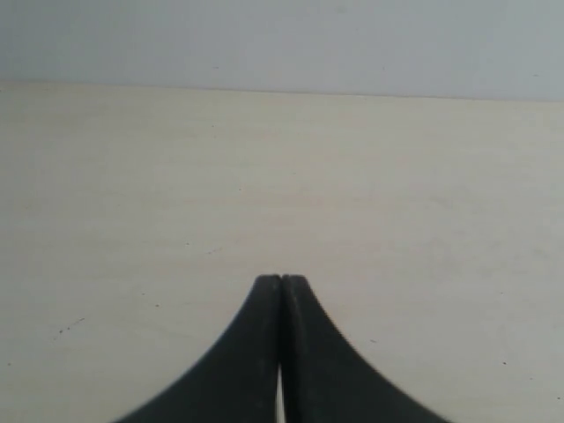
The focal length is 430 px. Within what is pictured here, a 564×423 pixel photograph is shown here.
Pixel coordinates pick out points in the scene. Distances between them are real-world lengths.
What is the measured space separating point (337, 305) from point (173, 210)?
0.184 metres

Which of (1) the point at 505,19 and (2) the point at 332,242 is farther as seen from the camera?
(1) the point at 505,19

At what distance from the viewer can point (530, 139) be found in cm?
58.9

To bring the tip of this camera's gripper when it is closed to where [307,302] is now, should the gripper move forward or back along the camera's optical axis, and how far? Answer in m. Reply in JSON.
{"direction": "back", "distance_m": 0.021}

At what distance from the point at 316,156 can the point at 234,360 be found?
0.455 m

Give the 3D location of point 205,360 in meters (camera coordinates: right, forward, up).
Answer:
(-0.013, 0.075, -0.029)

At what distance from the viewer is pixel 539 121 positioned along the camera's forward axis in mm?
641

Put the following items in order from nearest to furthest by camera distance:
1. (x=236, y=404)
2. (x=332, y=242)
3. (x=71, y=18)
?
(x=236, y=404) → (x=332, y=242) → (x=71, y=18)

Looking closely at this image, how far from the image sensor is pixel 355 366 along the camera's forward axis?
0.075m

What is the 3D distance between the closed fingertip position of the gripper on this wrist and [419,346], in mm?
231

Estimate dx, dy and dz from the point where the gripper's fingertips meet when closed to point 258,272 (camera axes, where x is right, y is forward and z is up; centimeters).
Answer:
(-2.0, 24.2, -3.6)

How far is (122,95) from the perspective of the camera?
0.622 meters

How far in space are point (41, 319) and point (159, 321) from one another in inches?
3.22

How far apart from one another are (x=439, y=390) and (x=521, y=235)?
0.205 meters

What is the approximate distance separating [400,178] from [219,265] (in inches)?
9.41

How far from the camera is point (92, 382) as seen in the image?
0.909 feet

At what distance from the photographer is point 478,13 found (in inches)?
24.01

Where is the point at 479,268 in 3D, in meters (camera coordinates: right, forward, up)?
(0.174, 0.382, -0.067)

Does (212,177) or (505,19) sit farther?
(505,19)

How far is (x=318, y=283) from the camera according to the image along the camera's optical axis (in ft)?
1.169

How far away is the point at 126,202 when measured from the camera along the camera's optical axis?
42.6cm

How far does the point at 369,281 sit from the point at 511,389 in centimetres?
12.0

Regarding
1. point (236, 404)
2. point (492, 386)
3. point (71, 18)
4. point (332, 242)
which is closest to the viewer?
point (236, 404)

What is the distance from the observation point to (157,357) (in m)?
0.293

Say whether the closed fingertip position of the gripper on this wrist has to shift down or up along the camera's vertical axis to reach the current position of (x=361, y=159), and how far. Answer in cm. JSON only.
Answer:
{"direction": "up", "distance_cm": 7.1}

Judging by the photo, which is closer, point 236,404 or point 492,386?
point 236,404

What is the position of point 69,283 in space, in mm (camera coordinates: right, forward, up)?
(-164, 340, -71)
